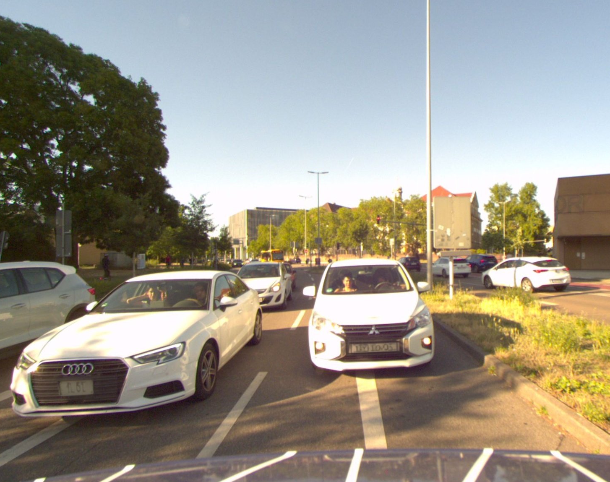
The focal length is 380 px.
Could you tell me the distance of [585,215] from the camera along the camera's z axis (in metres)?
27.0

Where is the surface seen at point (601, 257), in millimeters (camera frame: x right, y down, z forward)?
(25309, 1423, 28957)

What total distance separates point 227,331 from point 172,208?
109 feet

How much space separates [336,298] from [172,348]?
304cm

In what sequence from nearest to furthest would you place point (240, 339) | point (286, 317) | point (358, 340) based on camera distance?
point (358, 340)
point (240, 339)
point (286, 317)

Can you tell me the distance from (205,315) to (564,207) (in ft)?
105

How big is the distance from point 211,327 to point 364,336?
1902 millimetres

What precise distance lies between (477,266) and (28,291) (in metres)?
29.6

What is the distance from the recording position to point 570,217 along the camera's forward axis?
27.6 m

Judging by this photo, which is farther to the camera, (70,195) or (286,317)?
(70,195)

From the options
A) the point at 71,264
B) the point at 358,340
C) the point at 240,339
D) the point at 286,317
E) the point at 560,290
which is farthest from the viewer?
the point at 71,264

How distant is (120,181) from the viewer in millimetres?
30923

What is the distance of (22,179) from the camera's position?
102 feet

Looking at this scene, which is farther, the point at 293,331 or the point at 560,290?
the point at 560,290

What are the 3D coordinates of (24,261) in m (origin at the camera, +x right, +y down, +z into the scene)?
(-25.20, 2.05, 39.49)

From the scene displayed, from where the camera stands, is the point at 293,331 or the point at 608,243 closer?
the point at 293,331

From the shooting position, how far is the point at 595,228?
87.2ft

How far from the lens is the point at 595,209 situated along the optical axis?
26.6m

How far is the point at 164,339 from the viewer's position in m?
4.29

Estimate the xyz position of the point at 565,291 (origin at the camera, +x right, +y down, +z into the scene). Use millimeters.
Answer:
(10475, 2010, 13782)

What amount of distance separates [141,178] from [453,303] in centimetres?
3009

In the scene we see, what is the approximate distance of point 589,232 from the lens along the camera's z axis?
26.8 metres

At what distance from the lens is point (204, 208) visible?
112 ft
